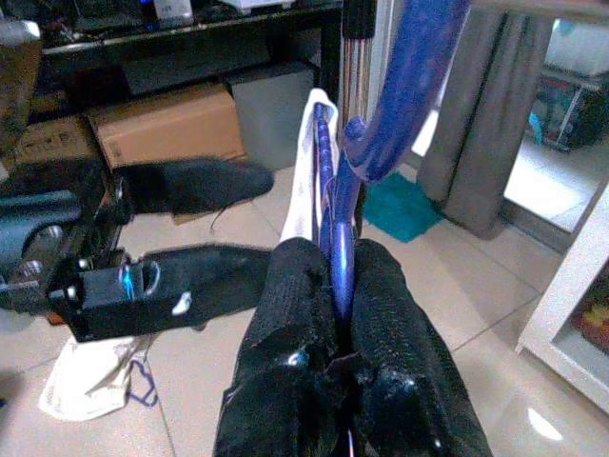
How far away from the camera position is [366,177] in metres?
0.061

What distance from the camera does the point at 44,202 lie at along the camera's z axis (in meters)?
0.124

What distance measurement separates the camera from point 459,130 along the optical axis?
103.4 cm

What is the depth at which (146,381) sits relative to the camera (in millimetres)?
986

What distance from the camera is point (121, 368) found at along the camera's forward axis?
983mm

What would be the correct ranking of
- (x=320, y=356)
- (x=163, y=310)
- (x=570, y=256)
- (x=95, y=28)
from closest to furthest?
(x=320, y=356) < (x=163, y=310) < (x=570, y=256) < (x=95, y=28)

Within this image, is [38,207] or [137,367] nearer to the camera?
[38,207]

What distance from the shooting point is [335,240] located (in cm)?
7.8

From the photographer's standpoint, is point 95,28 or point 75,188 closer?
point 75,188

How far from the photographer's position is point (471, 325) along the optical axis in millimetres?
994

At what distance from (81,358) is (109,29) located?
34.09 inches

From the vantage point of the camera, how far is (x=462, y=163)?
1085 mm

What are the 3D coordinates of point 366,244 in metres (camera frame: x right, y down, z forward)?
(0.015, 0.004, 0.086)

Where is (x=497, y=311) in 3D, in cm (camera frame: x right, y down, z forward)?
(52.1, 23.3, 101.3)

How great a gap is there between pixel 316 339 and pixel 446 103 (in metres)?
1.104

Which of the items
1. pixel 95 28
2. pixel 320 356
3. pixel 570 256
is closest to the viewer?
pixel 320 356

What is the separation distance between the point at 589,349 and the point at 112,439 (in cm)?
110.1

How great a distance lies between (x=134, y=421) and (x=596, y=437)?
1.029 meters

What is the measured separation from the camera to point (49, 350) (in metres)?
1.064

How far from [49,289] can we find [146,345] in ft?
3.453

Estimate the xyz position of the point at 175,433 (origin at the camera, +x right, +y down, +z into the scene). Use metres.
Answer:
(-0.292, 0.482, 0.876)

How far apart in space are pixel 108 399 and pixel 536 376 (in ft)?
3.394

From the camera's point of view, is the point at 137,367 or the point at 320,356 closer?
the point at 320,356
